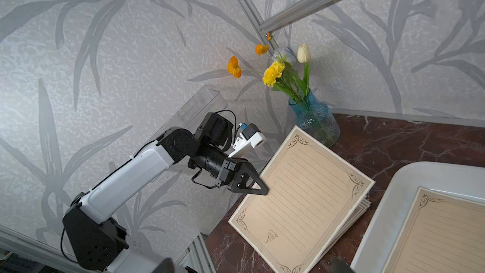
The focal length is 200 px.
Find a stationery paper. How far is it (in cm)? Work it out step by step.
Location: (292, 222)
Edges: (263, 258), (338, 156)
Span in pixels = sqrt((338 - 263)^2 + (258 - 156)^2) = 127 px
Physical span: about 29.1 cm
Depth = focal length * physical span / span in pixels = 200 * 29.1 / 127 = 45.8 cm
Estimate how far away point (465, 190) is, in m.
0.395
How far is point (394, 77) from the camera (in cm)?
57.0
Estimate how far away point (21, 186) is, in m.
0.589
